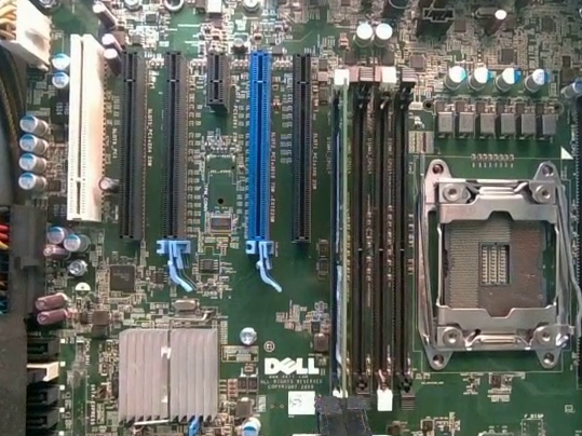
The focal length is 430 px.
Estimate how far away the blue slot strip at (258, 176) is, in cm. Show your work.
Real size ≈ 11.0 cm
Edge pixels: (252, 52), (264, 282)
Size in the image = sqrt((264 - 252)^2 + (282 - 52)^2) = 230 px
Depth = focal length * real size / size in the image = 430 * 11.0 / 230 = 20.6 cm
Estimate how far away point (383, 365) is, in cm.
20.7
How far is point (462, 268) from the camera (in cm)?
21.1
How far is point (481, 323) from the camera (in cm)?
20.8
